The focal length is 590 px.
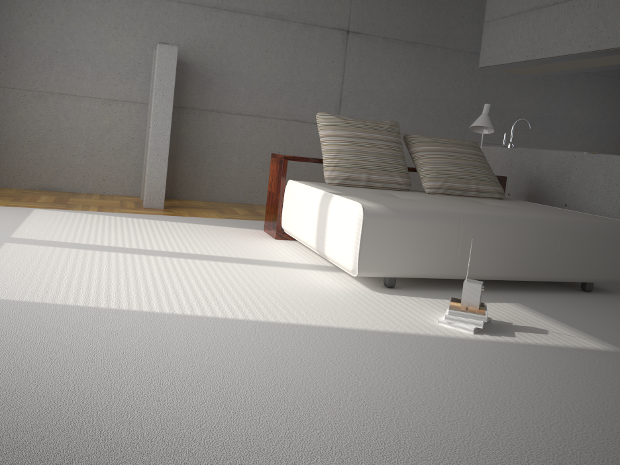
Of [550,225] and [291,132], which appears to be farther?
[291,132]

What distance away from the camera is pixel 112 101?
6582 millimetres

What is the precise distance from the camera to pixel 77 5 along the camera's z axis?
247 inches

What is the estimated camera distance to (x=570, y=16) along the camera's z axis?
5.59 meters

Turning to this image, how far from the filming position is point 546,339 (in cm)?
297

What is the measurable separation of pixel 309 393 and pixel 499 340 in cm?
122

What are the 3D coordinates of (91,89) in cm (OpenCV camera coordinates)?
(-247, -162, 648)

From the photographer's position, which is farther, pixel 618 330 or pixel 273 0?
pixel 273 0

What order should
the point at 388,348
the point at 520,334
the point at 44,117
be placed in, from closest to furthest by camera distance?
the point at 388,348
the point at 520,334
the point at 44,117

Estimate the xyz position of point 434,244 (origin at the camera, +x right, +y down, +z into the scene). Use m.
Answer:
(0.76, 0.07, 3.63)

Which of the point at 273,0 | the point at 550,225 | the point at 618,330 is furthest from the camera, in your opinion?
the point at 273,0

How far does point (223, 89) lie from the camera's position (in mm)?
6952

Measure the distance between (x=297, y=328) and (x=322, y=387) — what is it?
628 mm

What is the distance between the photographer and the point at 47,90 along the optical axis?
6346mm

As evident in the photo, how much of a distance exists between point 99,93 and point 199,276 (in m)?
3.96

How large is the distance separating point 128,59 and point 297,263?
384cm

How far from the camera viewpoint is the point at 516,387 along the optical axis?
232 centimetres

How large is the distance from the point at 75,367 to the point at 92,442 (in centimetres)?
51

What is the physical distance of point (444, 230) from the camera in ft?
11.9

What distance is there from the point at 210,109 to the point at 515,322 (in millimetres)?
4807

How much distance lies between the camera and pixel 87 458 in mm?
1541

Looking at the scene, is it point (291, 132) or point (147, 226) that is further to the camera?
point (291, 132)

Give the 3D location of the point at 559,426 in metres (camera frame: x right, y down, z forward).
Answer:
(0.83, 0.64, 2.01)
